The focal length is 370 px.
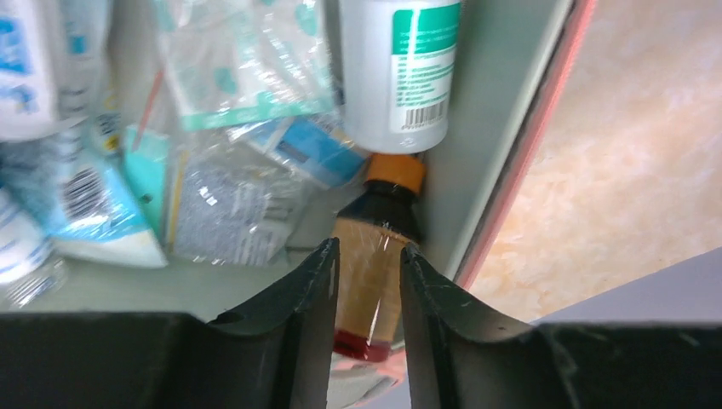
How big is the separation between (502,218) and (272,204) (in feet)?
0.396

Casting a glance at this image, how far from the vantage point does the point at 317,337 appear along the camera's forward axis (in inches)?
3.37

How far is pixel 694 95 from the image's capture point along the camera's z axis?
0.205 metres

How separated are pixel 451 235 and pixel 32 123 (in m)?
0.165

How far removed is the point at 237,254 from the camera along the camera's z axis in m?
0.219

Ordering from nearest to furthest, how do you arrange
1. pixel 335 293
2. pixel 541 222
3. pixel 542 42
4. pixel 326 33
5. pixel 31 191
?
pixel 542 42 < pixel 335 293 < pixel 326 33 < pixel 31 191 < pixel 541 222

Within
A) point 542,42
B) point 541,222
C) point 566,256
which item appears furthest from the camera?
point 566,256

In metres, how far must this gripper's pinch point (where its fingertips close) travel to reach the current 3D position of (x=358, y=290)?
0.021

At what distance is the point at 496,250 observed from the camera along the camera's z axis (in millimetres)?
273

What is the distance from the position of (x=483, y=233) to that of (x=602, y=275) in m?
0.230

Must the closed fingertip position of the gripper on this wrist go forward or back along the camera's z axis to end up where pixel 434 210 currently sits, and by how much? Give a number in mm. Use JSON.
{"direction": "forward", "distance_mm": 23}

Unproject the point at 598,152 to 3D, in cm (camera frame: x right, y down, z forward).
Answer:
(14.3, -3.2, 22.5)

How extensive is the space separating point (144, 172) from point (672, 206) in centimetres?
33.9

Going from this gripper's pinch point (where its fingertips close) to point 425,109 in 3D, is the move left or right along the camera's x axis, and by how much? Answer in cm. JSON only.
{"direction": "right", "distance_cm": 2.2}

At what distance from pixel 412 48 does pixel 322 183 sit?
92 mm

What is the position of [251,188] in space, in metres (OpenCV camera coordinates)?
(-0.060, -0.008, 0.190)

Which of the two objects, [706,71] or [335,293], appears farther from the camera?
[706,71]

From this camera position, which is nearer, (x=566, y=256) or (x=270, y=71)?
(x=270, y=71)

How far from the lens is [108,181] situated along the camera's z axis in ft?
0.564

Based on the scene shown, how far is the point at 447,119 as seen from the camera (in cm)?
15.5

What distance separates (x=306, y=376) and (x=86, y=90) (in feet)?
0.464

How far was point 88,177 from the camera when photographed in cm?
16.5

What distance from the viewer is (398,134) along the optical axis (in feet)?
0.477

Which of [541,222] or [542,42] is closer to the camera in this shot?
[542,42]

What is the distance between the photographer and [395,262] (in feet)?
0.531

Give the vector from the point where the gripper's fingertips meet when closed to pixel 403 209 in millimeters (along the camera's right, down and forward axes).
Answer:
(17, -17, 25)

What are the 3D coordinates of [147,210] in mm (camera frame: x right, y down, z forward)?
(-116, 3, 193)
